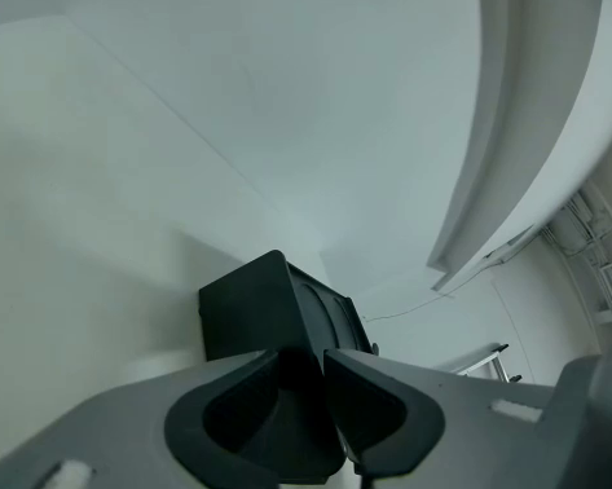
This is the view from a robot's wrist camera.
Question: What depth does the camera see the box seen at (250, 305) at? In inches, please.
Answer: 4.4 in.

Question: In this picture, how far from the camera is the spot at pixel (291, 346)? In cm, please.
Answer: 9.7 cm.

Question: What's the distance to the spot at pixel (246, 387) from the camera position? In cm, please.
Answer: 6.4 cm.

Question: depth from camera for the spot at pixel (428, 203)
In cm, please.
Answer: 63.4 cm.

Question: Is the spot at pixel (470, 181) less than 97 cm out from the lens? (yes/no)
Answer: Yes.

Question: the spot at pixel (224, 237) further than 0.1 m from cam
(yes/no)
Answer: Yes.

